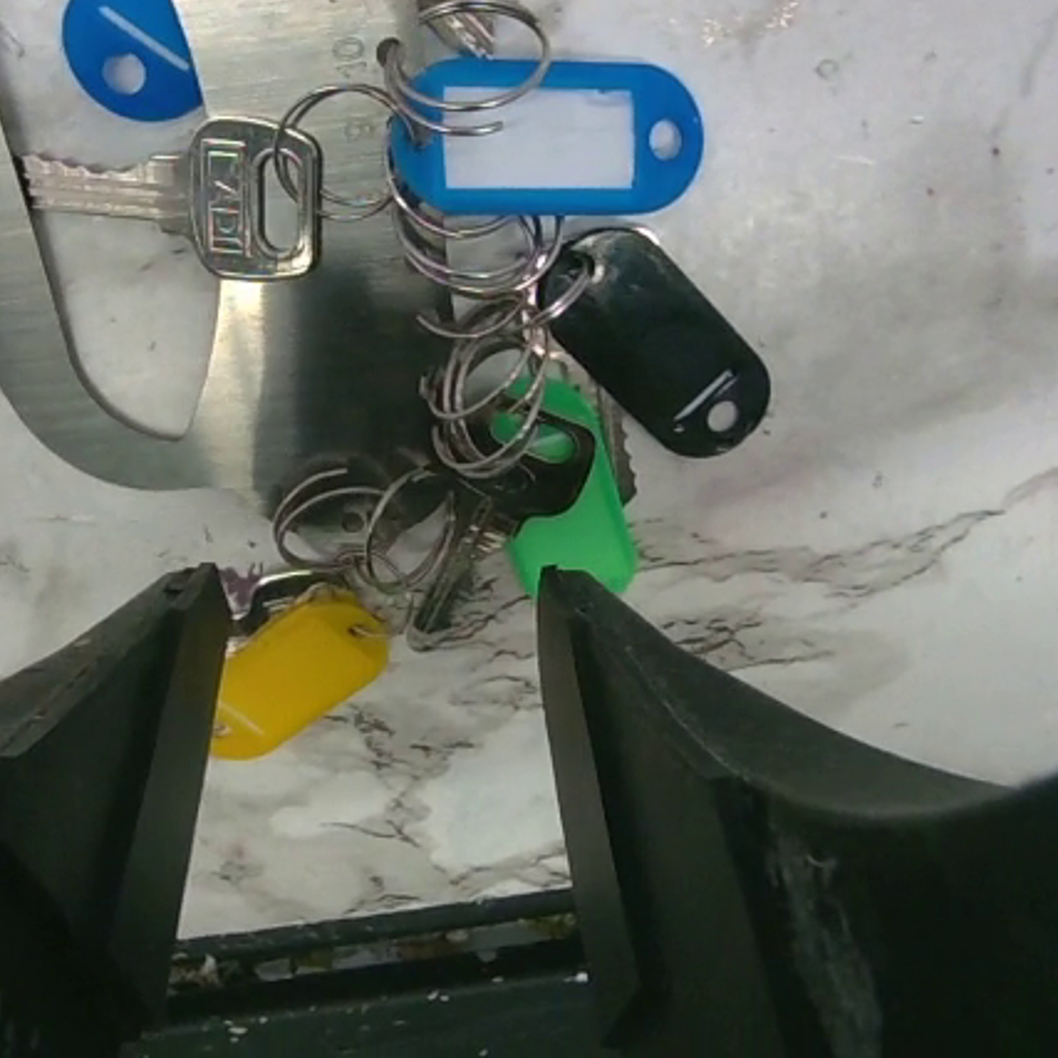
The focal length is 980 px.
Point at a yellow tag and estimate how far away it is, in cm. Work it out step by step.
Pixel: (320, 650)
Edges: (257, 631), (316, 717)
Apparent span = sqrt((316 - 257)^2 + (717 - 631)^2) = 104 px
Physical span: about 2.1 cm
Distance = focal length * physical span / apparent span = 980 * 2.1 / 104 = 19.8 cm
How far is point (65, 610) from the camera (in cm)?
18.8
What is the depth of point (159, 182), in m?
0.151
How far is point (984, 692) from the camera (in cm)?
20.0
